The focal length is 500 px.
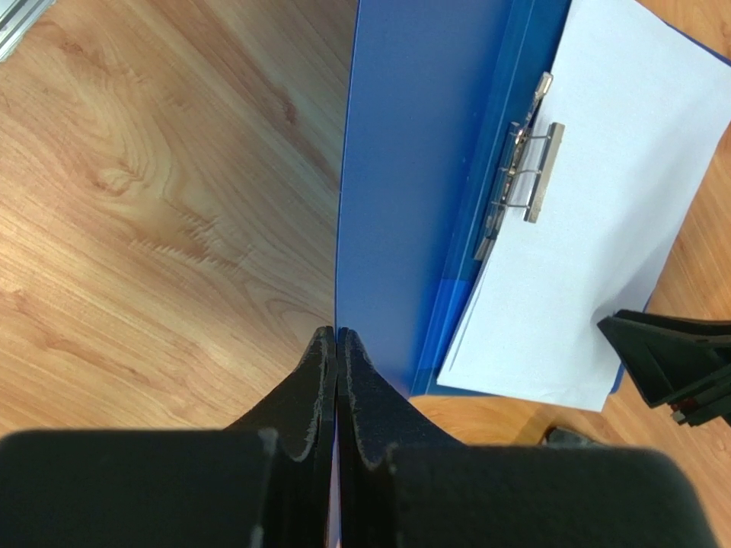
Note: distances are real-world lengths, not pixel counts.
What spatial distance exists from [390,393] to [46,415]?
0.254m

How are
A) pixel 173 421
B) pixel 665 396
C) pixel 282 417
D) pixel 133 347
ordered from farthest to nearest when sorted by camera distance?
1. pixel 665 396
2. pixel 173 421
3. pixel 133 347
4. pixel 282 417

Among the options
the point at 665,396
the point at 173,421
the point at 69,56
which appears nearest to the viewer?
the point at 69,56

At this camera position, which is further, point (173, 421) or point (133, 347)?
point (173, 421)

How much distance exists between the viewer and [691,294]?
518mm

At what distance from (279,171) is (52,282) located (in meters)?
0.135

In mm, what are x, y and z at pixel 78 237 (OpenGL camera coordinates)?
(-148, 19, -246)

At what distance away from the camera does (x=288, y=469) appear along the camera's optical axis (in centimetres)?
4.2

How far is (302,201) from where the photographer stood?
29.8 cm

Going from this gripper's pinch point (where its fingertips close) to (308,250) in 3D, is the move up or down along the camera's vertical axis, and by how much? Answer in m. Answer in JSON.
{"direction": "up", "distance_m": 0.035}

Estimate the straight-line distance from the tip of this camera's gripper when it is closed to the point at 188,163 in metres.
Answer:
0.163

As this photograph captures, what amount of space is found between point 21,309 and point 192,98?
0.140m

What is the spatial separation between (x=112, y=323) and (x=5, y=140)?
104 millimetres

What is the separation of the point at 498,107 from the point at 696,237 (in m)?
0.306

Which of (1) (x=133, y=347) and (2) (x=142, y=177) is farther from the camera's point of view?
(1) (x=133, y=347)

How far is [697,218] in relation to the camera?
0.484m

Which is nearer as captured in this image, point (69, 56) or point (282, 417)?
point (282, 417)

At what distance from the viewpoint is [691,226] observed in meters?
0.484

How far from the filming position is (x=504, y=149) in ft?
1.068

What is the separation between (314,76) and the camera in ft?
0.919

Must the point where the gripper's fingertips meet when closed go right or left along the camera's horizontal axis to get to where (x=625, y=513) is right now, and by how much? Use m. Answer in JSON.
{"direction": "right", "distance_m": 0.024}

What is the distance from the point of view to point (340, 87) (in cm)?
28.9

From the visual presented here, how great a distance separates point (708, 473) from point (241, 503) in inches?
31.68

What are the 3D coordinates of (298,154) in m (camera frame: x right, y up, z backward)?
(-0.039, 0.070, -0.289)

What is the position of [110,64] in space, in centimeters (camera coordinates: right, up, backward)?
(-12.4, 10.2, -23.3)

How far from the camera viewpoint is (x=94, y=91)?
23.3 cm

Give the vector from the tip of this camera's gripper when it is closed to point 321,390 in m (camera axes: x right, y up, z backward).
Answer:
(0.000, -0.002, 0.054)
